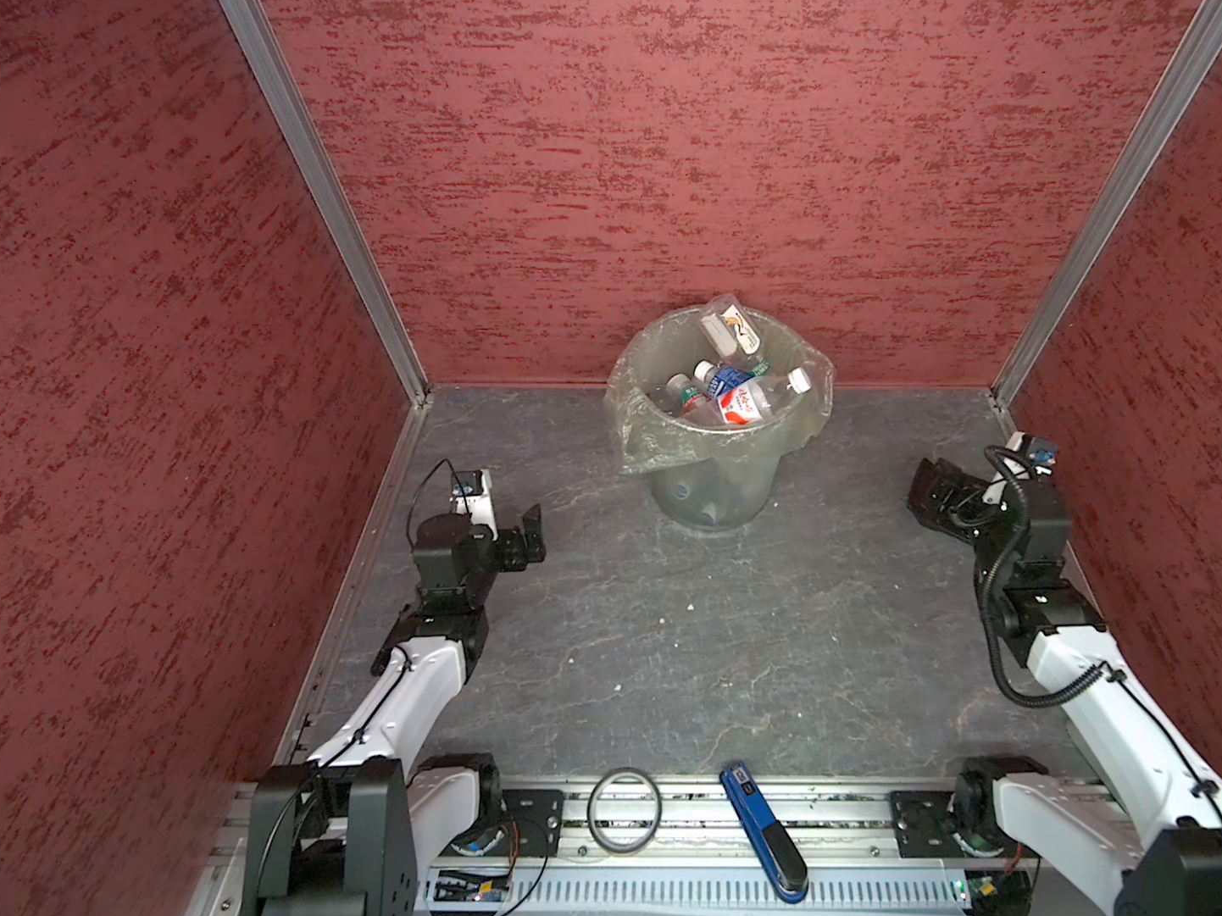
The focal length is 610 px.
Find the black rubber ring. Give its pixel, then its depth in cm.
(597, 790), 77.2 cm
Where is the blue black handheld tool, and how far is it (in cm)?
(780, 851), 72.5 cm
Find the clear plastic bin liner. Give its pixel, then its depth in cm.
(647, 433), 82.0 cm
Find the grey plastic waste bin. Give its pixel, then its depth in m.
(712, 479), 0.916 m
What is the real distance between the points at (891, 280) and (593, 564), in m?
0.70
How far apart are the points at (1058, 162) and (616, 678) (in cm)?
99.8
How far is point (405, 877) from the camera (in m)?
0.44
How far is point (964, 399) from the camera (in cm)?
122.6
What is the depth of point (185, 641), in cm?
69.5
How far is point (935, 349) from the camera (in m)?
1.19
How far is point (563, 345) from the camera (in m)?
1.19
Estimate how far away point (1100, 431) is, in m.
0.99
